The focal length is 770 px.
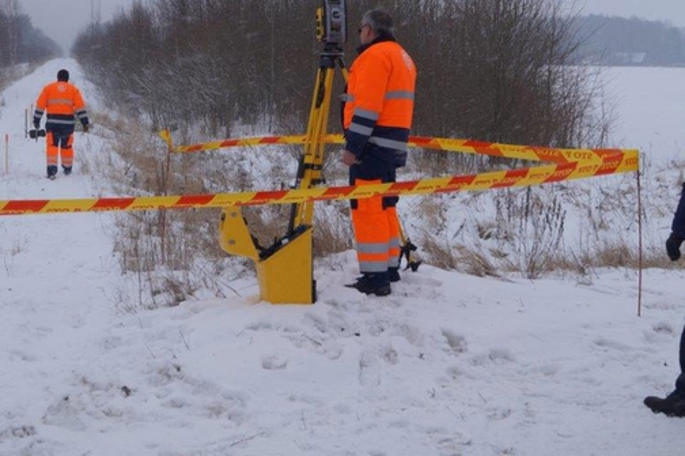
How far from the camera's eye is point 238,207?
583 centimetres

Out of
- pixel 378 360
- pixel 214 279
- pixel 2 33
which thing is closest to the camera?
pixel 378 360

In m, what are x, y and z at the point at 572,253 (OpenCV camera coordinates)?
(2.60, 0.29, 8.76)

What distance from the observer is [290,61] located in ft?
81.3

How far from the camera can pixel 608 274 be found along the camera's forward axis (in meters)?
7.91

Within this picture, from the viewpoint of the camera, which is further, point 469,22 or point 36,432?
point 469,22

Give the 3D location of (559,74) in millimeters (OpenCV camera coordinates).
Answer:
(5499, -3901, 19505)

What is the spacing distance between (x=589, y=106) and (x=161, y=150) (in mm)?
11137

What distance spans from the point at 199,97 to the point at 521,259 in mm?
19492

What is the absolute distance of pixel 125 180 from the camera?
47.7 feet

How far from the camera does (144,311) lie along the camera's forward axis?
6133 millimetres

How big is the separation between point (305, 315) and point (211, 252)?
264cm

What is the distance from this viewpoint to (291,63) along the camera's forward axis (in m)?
24.7

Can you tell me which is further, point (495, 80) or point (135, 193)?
point (495, 80)

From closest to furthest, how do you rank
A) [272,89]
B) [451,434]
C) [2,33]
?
[451,434] → [272,89] → [2,33]

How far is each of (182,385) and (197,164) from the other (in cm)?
1358

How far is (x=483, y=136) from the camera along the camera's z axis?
2038 centimetres

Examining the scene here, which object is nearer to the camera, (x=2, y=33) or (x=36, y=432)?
(x=36, y=432)

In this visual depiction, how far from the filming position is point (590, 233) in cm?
1254

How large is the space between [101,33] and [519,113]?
56055mm

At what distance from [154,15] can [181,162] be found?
19.9 m

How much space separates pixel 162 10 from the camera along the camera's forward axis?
32.4 metres

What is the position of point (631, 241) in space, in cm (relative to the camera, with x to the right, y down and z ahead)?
(460, 21, 1236)
